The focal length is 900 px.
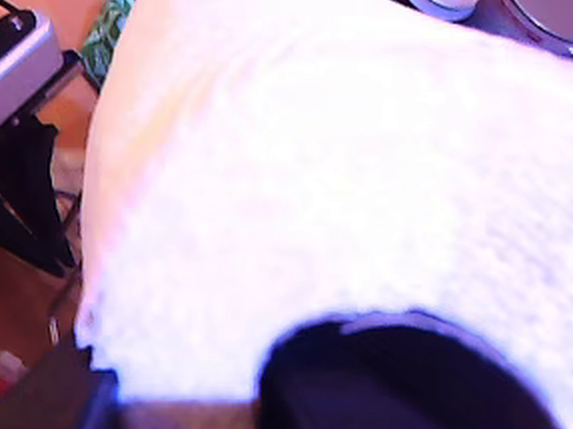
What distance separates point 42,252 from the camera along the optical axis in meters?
0.491

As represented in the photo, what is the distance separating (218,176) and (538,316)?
0.034m

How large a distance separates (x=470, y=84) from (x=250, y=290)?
31 mm

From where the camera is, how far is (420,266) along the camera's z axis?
95 millimetres

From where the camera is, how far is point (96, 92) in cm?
59.4

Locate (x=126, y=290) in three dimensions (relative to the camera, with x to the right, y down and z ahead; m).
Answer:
(-0.016, 0.008, 0.093)

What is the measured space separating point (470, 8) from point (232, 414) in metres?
0.540

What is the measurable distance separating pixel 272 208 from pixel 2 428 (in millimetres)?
34

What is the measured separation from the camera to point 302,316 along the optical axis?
0.095m

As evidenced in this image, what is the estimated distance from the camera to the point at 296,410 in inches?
3.78

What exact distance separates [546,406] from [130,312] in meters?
0.042

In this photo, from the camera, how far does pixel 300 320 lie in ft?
0.311

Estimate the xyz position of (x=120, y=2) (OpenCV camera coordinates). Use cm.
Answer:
(-10.8, -13.9, 57.7)

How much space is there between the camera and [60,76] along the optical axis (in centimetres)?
48.7

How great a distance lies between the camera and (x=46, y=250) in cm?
49.2

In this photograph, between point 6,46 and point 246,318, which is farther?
point 6,46

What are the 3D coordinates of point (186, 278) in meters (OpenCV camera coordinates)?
(-0.010, 0.007, 0.093)

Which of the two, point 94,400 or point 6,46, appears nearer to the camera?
point 94,400

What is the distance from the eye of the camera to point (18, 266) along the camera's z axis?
533 mm

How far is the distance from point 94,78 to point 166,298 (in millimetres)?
515

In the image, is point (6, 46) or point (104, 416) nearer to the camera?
point (104, 416)
